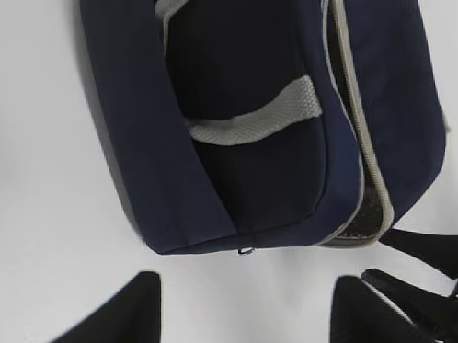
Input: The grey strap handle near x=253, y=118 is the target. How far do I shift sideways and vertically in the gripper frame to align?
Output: 0.2cm right; 2.7cm up
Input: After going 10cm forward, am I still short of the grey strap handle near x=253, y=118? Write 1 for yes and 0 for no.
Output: 1
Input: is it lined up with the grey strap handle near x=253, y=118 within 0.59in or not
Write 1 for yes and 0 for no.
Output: 0
